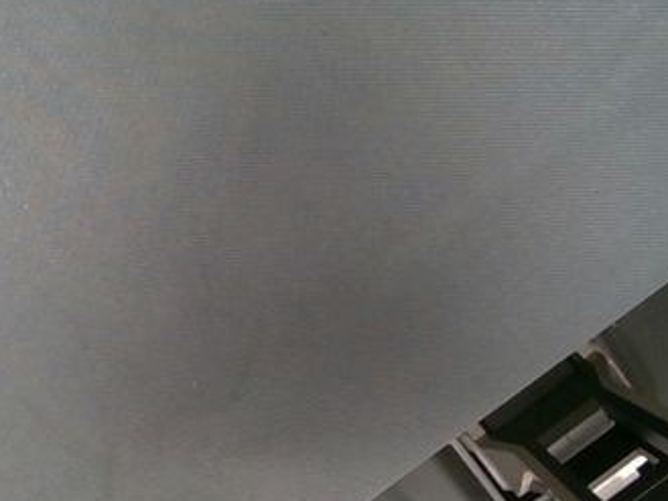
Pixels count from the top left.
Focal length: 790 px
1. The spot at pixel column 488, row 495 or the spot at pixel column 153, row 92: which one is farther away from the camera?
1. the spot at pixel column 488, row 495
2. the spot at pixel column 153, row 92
1.
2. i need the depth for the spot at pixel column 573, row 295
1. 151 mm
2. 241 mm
2.
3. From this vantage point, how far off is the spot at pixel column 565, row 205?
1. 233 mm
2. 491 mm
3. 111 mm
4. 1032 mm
1.
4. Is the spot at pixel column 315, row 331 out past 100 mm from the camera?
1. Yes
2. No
1.
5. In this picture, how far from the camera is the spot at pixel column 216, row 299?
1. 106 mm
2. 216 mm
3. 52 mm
2.
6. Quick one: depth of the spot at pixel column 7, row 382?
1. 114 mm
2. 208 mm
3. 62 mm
2.
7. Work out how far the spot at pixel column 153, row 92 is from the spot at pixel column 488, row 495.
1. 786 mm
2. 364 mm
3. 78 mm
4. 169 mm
1.
